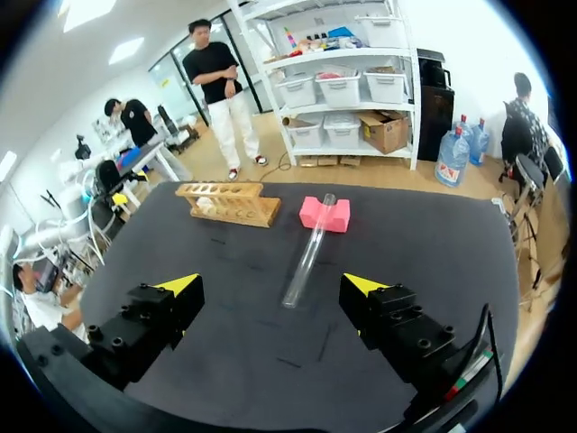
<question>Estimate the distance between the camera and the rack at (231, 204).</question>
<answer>Around 0.421 meters</answer>
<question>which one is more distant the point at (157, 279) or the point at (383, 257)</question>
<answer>The point at (157, 279)</answer>
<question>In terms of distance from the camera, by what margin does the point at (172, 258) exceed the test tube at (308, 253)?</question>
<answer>Around 0.112 meters</answer>
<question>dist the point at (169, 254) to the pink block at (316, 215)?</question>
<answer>Around 0.356 meters</answer>
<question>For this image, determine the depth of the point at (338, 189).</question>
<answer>Around 0.384 meters</answer>
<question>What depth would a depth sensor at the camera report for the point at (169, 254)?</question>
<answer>Around 0.403 meters</answer>
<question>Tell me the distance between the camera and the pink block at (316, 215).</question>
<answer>Around 0.321 meters</answer>
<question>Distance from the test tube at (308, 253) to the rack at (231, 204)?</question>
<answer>Around 0.221 meters</answer>
